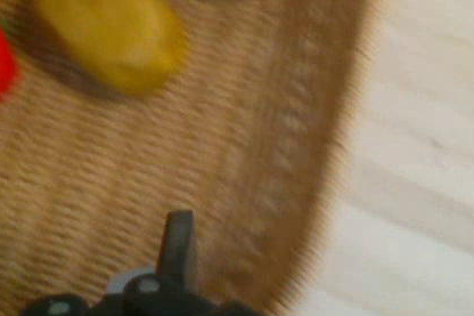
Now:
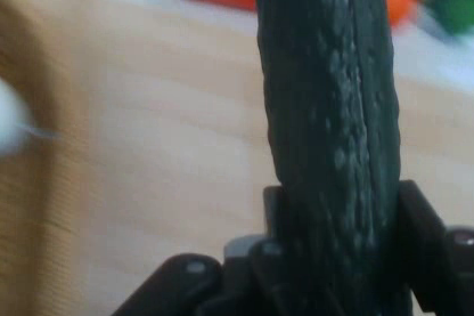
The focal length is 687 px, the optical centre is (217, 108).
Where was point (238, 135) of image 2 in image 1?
out of view
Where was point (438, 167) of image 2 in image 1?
out of view
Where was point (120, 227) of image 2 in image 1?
[383, 85]
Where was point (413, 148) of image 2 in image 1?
out of view
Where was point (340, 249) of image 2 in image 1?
out of view
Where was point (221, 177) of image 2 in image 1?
out of view
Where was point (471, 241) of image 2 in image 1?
out of view
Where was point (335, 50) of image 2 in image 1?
out of view
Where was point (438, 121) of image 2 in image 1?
out of view
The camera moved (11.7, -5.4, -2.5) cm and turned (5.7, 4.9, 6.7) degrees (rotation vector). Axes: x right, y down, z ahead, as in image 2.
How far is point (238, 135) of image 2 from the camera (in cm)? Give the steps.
Match in image 1: out of view, so can't triangulate
Estimated depth ≈ 43.3 cm
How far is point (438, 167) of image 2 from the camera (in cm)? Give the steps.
Match in image 1: out of view, so can't triangulate
Estimated depth ≈ 43.4 cm
